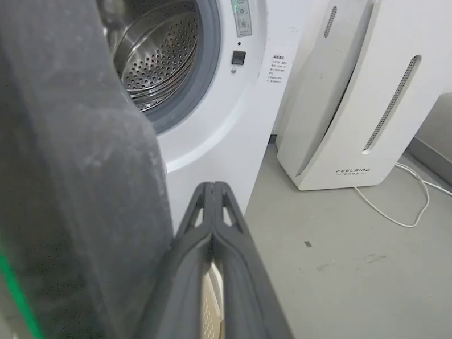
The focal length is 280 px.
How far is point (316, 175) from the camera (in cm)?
94.8
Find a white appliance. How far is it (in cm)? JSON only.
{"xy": [400, 20], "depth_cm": 63.9}
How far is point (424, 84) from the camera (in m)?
0.78
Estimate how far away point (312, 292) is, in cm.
68.5
